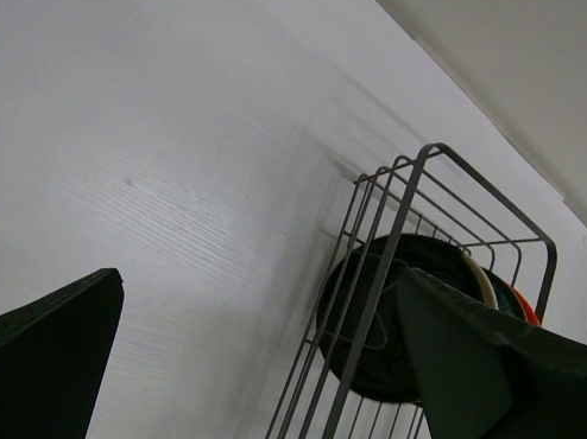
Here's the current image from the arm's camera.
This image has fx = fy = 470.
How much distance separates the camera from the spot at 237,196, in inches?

The camera is 16.0 inches from the spot at 237,196.

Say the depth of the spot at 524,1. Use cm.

The depth is 45.3 centimetres.

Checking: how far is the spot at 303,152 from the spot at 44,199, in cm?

~23.2 centimetres

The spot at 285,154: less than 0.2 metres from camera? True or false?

false

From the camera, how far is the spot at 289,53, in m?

The depth is 0.436 metres.

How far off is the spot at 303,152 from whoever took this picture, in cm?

I'd estimate 44.9 centimetres.

